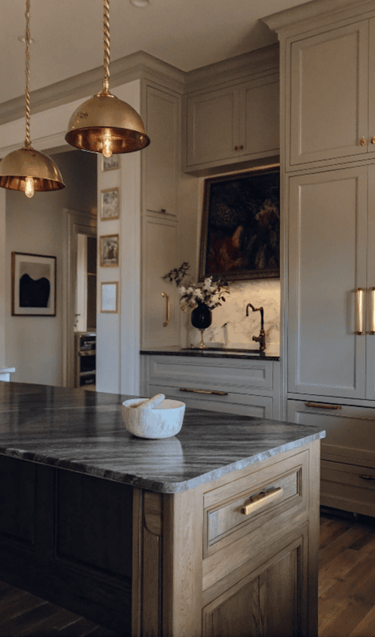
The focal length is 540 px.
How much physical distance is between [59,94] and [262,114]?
189cm

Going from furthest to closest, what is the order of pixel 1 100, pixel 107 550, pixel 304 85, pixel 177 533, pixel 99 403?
1. pixel 1 100
2. pixel 304 85
3. pixel 99 403
4. pixel 107 550
5. pixel 177 533

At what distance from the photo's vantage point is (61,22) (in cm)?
371

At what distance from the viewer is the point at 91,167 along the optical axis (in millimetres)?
6969

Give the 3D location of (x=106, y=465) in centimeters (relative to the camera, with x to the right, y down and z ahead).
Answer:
(-19, 35, 127)

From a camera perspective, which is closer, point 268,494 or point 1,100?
point 268,494

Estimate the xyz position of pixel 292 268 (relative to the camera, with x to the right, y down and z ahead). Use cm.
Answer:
(69, -33, 351)

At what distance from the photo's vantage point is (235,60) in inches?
166

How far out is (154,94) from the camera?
14.3ft

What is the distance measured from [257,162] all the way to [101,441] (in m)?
3.29

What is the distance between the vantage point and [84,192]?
7020 mm

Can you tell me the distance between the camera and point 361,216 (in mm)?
3223

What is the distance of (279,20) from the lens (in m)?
3.54

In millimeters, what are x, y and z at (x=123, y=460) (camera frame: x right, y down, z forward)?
(-157, 349, 1318)

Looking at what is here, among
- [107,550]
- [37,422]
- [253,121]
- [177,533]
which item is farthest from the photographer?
[253,121]

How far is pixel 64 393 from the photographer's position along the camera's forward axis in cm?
243

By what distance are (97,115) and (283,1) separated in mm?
2133

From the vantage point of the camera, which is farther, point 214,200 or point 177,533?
point 214,200

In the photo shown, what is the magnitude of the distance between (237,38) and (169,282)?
193 centimetres

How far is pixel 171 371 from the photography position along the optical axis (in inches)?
160

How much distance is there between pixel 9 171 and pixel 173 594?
1934 millimetres

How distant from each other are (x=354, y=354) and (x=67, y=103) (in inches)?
131

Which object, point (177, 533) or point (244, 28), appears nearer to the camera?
point (177, 533)
